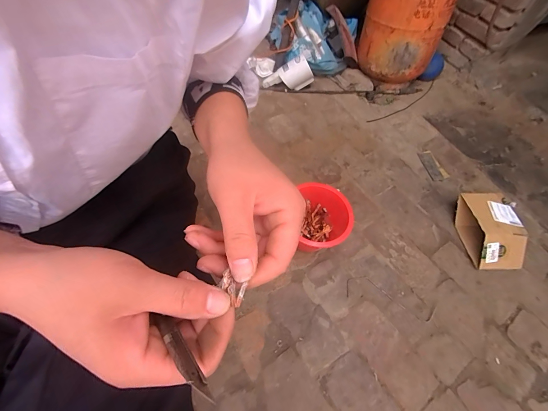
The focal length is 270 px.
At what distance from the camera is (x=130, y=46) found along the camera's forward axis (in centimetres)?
18.9

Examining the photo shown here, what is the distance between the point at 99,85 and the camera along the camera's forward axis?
0.191 metres

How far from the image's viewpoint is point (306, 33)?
1.162 m

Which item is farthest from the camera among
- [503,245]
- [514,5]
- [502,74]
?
[502,74]

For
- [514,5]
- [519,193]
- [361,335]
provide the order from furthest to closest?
[514,5] → [519,193] → [361,335]

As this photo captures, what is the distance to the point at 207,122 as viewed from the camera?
0.832ft

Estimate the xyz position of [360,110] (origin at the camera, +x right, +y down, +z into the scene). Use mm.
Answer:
(369, -406, 1151)

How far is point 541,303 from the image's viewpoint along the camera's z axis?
2.403ft

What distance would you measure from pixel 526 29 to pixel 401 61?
0.571 metres

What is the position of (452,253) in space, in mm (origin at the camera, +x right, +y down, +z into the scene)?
(534, 143, 811)

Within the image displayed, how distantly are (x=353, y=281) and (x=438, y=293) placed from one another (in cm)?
23.3

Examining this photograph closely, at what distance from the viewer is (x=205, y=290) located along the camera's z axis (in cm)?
16.7

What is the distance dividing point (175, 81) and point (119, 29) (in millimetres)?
59

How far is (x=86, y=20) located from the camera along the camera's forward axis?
0.166 metres

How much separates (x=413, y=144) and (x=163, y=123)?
104.4 cm

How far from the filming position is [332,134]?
1.043 meters

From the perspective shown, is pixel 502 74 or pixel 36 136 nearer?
pixel 36 136

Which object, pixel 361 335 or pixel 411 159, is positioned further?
pixel 411 159

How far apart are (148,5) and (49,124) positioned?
105 millimetres

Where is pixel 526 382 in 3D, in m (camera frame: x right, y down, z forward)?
(0.585, 0.412, 0.627)

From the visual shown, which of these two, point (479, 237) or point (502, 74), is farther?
point (502, 74)

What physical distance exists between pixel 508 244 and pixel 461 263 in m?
0.131

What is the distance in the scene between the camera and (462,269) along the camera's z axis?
0.782 meters
